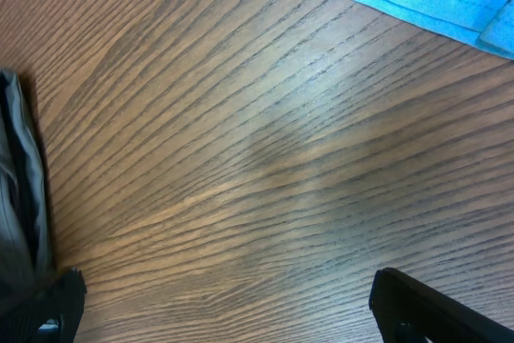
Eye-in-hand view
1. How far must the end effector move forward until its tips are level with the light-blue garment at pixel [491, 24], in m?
0.074
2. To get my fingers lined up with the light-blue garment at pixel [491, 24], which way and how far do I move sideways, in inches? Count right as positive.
+4.4
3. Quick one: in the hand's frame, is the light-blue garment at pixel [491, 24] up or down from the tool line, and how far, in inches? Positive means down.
-2.9
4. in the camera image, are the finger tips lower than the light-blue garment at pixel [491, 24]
yes
